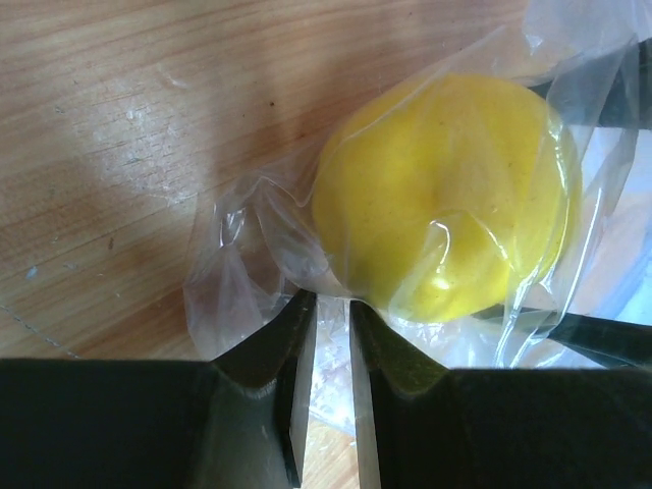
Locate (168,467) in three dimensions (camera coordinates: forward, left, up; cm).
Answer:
(2.9, 1.2, -1.6)

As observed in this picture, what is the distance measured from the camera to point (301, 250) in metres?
0.14

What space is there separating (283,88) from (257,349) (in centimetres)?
7.9

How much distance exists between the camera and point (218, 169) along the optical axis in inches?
4.53

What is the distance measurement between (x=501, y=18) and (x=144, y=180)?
0.572 feet

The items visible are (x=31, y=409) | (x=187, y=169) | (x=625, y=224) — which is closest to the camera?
(x=31, y=409)

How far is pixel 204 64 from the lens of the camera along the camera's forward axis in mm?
104

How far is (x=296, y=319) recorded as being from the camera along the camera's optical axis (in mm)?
108

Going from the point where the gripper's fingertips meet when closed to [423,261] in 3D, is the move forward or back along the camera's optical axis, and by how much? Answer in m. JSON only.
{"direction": "back", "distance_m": 0.037}

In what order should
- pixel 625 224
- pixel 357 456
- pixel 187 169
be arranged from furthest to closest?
pixel 625 224, pixel 187 169, pixel 357 456

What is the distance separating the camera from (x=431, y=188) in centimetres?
11.4

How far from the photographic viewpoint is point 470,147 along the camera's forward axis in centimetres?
11.6

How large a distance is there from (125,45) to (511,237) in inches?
4.44

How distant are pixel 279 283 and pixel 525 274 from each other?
0.08m

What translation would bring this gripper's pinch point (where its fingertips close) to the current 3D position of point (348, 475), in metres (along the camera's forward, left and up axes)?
(0.061, -0.010, -0.102)

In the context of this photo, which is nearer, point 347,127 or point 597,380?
point 597,380

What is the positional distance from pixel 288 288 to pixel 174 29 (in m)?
0.09

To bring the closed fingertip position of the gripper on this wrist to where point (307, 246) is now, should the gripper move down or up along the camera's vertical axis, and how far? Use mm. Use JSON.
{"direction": "up", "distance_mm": 19}

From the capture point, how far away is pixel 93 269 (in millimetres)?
101

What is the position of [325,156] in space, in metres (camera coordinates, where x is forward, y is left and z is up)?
(0.126, 0.002, 0.029)

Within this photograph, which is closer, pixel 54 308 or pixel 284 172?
pixel 54 308

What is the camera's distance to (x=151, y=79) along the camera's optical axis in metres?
0.10

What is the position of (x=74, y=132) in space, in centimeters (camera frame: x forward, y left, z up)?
(9.0, 5.9, 2.6)

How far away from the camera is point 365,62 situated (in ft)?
0.45

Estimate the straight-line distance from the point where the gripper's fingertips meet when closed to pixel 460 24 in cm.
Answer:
12.6

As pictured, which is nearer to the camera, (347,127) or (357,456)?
(357,456)
